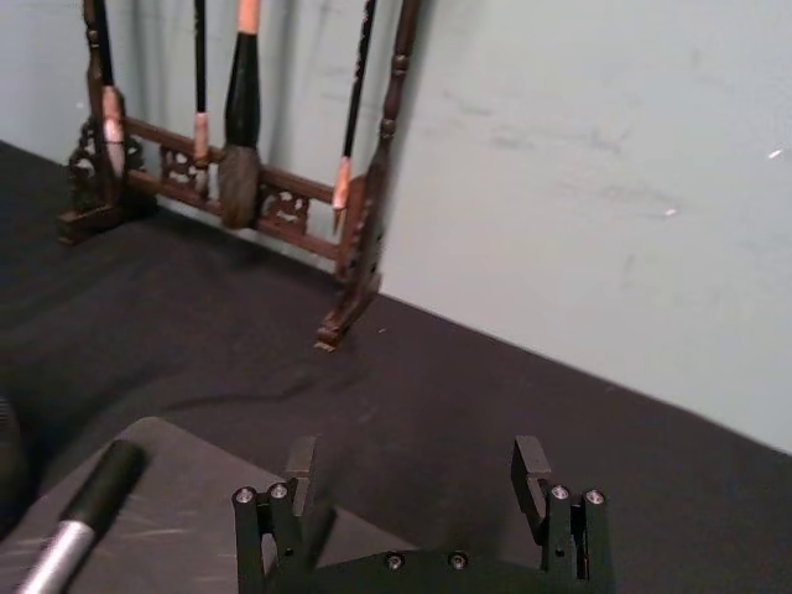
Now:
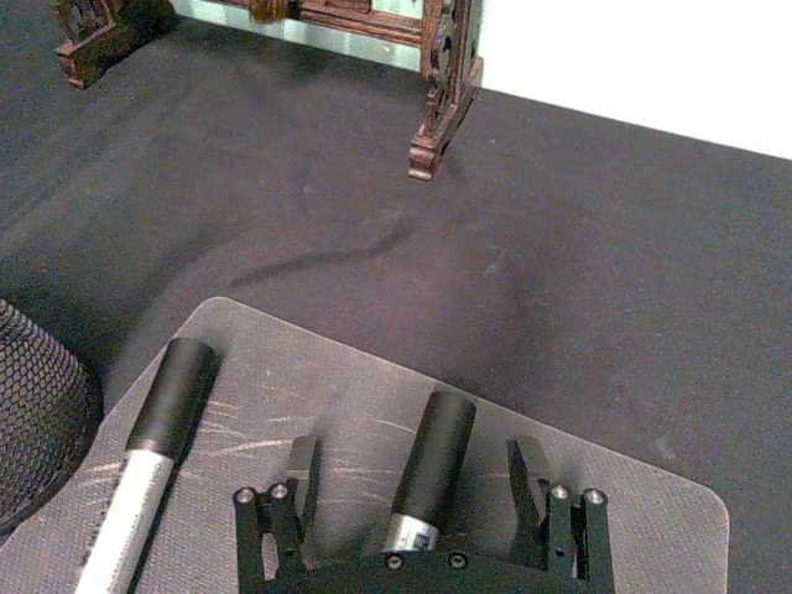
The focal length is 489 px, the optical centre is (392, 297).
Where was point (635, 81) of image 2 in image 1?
[478, 304]
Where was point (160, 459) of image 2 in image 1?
[87, 530]
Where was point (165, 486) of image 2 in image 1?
[83, 556]
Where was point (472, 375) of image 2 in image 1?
[338, 493]
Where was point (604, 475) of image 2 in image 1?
hidden
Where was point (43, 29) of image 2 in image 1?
[51, 200]
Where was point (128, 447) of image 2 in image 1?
[61, 518]
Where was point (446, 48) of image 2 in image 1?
[352, 266]
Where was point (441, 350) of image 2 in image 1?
[318, 473]
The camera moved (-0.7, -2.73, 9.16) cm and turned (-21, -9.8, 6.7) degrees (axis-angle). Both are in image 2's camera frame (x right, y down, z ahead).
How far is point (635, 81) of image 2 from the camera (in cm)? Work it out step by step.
Match in image 1: (478, 304)
Lens distortion: small
With the camera's turn undone = (478, 304) rotated by (21, 9.8, -6.7) degrees = (567, 96)
Parallax in x = 567 - 635 = -68 px
Pixels from centre = 567 - 392 = 175 px
Depth = (focal length · move right - pixels from centre · move ahead) / parallax = (489 · (-0.7) - 175 · 9.16) / (-68) = (-342.3 - 1603) / (-68) = -1945.3 / (-68) = 28.6 cm
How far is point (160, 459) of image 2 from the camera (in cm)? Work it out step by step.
Match in image 1: (87, 530)
Lens distortion: small
With the camera's turn undone = (87, 530) rotated by (21, 9.8, -6.7) degrees = (230, 349)
Parallax in y = 349 - 459 = -110 px
Pixels from centre = 349 - 297 = 52 px
Depth = (focal length · move down - pixels from centre · move ahead) / parallax = (489 · (-2.73) - 52 · 9.16) / (-110) = (-1334.97 - 476.32) / (-110) = -1811.29 / (-110) = 16.5 cm
